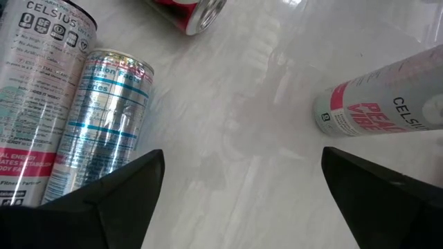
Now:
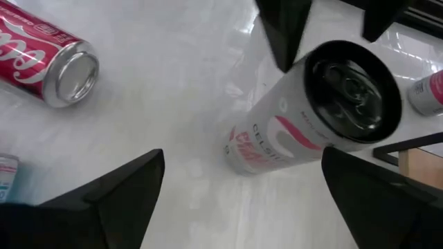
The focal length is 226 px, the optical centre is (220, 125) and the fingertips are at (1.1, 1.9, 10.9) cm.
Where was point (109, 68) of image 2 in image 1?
[231, 3]
